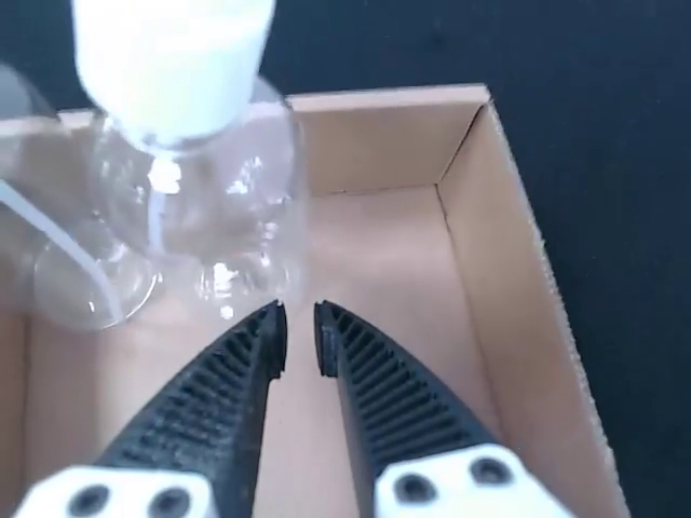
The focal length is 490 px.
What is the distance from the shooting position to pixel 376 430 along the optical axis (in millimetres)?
89

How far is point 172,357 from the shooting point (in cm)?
16.2

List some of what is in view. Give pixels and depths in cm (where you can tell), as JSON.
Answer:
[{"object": "capped bottle", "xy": [195, 206]}, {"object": "cardboard box", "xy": [486, 239], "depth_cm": 16.6}]

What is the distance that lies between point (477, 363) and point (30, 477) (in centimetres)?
14.4

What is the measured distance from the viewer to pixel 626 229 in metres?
0.196

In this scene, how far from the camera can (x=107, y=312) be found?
0.537 ft

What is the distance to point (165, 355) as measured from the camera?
0.530ft

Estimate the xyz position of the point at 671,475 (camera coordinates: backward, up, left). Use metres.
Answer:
(-0.164, -0.075, -0.112)

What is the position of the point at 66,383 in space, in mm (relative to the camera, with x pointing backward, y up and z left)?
(-155, -41, 86)

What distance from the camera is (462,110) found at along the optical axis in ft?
0.536

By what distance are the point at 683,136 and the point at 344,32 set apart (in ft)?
0.520

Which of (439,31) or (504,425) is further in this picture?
(439,31)

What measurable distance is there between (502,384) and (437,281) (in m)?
0.041

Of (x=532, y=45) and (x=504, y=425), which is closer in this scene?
(x=504, y=425)

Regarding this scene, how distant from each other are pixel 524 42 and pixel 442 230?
0.364 feet

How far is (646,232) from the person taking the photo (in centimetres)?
19.6

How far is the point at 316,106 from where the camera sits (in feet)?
0.492
